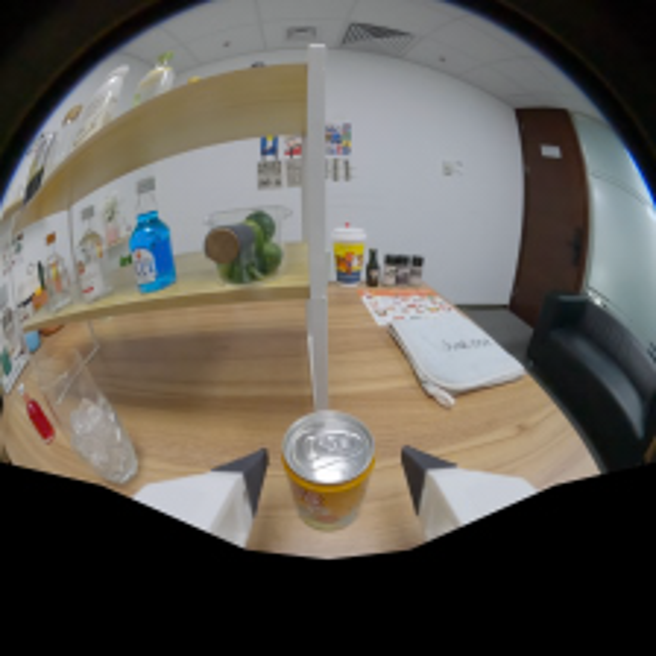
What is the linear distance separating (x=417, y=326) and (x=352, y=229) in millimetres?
307

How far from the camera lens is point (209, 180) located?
5.111ft

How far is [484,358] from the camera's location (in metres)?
0.334

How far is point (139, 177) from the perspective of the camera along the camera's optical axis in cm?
122.8

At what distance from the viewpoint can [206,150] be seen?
1.431 meters

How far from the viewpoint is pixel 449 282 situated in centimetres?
222.8

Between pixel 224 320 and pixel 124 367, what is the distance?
0.737 feet

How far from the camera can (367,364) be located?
36.0 cm

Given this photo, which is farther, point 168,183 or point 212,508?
point 168,183

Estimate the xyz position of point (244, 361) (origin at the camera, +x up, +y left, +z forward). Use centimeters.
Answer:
(-4.7, 12.4, 36.5)

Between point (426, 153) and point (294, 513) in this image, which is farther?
point (426, 153)

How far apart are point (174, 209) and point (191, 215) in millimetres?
179

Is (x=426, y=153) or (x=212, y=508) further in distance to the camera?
(x=426, y=153)

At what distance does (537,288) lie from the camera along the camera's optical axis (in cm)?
195.1

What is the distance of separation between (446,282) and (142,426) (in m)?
2.470

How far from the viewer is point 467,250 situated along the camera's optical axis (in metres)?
2.087

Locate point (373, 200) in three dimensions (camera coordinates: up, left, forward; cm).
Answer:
(101.4, -35.4, 180.7)

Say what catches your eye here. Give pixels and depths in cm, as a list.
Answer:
- table (221, 373): 33.7 cm
- shelf (191, 294): 16.7 cm
